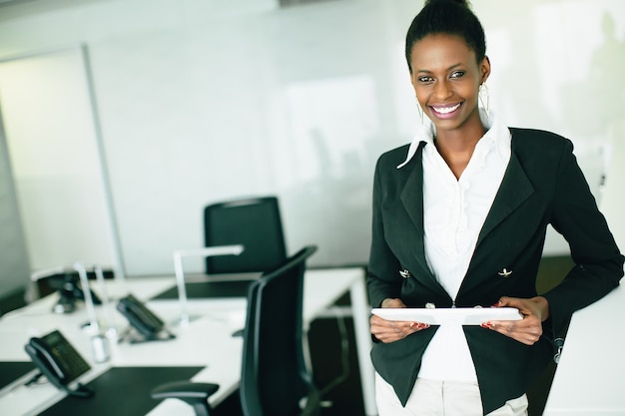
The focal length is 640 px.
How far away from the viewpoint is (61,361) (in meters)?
2.04

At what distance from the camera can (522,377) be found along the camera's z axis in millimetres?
1207

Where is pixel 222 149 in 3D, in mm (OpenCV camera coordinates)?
(-714, -465, 5082)

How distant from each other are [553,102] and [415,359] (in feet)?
10.8

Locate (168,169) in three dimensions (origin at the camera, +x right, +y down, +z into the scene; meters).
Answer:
(-1.18, -0.32, 5.25)

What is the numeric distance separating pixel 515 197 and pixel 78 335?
2.08 m

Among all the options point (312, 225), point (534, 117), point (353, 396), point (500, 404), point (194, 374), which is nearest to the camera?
point (500, 404)

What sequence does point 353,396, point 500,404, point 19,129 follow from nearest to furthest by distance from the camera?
point 500,404 < point 19,129 < point 353,396

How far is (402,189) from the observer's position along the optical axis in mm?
1296

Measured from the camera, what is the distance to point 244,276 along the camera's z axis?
3250mm

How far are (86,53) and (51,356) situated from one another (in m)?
3.85

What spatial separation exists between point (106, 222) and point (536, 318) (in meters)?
4.92

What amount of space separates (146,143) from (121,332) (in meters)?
2.94

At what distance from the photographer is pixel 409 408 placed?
127 cm

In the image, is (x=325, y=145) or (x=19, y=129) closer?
(x=19, y=129)

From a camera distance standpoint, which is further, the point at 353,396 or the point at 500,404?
the point at 353,396

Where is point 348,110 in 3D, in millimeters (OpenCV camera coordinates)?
(266, -713, 4688)

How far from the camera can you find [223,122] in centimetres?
504

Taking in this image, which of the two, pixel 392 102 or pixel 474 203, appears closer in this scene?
pixel 474 203

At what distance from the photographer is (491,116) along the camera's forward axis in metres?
1.23

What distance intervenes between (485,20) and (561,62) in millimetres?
2018

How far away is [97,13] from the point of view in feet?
16.9

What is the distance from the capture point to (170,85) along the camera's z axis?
5.11 m
